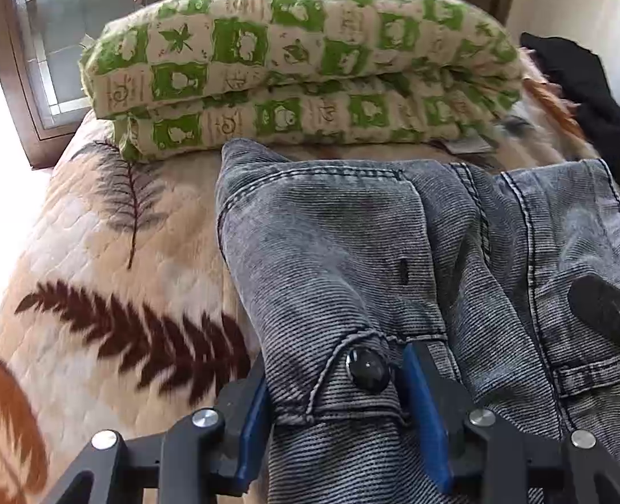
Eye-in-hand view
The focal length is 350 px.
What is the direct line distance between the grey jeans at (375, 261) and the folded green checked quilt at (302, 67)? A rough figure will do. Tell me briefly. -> Roughly 21 cm.
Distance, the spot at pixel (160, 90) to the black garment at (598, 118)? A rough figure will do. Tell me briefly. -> Close to 53 cm.
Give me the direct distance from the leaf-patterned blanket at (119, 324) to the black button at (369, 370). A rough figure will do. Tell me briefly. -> 20 cm
